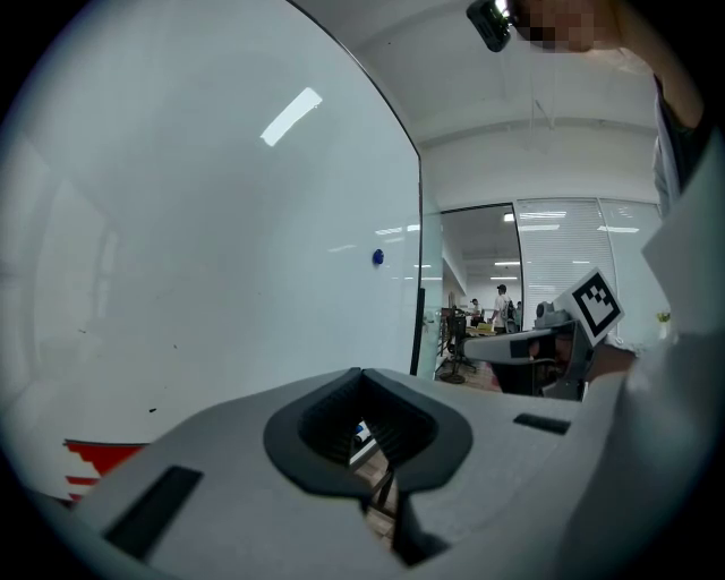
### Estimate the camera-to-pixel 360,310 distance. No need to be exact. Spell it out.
thirty centimetres

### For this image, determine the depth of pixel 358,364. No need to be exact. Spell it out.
twenty-nine centimetres

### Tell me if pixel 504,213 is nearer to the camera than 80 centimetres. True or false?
false

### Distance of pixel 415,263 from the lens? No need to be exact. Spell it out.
fifty-two centimetres

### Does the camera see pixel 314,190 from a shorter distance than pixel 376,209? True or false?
true

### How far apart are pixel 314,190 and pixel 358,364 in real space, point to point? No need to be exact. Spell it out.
twenty-eight centimetres

